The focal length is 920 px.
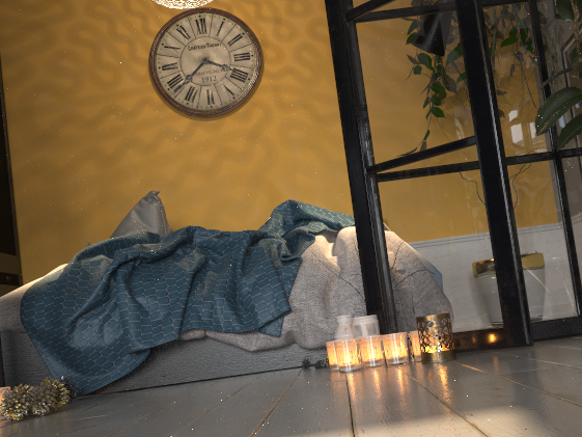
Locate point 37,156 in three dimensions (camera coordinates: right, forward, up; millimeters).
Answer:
(-1611, 6005, 397)

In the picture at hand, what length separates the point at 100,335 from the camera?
3.57 m

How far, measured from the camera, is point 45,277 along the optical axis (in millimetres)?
3883

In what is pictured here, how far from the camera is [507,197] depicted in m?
2.73

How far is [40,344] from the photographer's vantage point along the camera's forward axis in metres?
3.64

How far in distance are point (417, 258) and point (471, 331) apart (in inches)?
12.5

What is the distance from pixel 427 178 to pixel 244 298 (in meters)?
0.96

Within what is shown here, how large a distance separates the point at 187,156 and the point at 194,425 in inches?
169

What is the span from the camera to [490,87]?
2.77m

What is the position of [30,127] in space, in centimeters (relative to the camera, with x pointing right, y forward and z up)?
(-166, 603, 58)

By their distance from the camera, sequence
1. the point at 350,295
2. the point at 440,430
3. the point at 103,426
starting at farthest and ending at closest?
the point at 350,295 → the point at 103,426 → the point at 440,430

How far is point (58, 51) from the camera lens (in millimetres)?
6078

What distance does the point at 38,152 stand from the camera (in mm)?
6009

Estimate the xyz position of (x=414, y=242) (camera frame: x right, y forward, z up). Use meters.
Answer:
(0.41, 3.01, -0.08)

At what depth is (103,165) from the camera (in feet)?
19.6

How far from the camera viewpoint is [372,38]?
3.14 metres

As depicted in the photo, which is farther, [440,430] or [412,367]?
[412,367]

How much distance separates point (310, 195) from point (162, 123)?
107cm

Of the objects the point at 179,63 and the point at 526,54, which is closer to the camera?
the point at 526,54

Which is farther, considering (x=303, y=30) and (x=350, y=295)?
(x=303, y=30)

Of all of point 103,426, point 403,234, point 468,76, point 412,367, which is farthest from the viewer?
point 403,234

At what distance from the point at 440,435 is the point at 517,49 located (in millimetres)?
2352

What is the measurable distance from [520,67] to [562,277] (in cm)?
76
